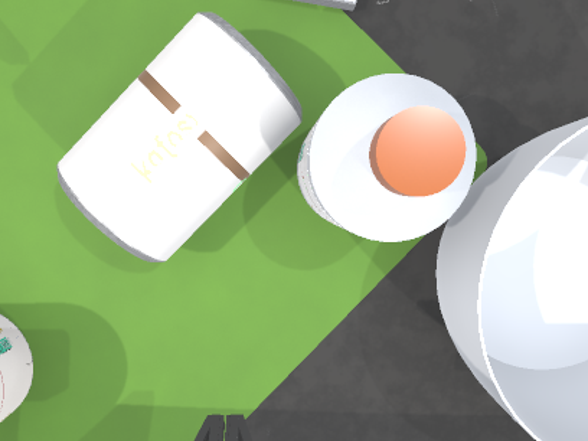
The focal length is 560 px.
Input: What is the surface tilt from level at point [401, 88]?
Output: About 53°
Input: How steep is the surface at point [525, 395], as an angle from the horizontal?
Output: About 77°
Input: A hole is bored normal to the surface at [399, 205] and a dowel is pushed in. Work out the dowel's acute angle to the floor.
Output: About 37°
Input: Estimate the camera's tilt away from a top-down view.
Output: About 4°
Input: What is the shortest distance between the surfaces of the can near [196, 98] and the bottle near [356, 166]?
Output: About 0.6 cm
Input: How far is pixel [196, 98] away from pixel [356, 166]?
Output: About 8.5 cm
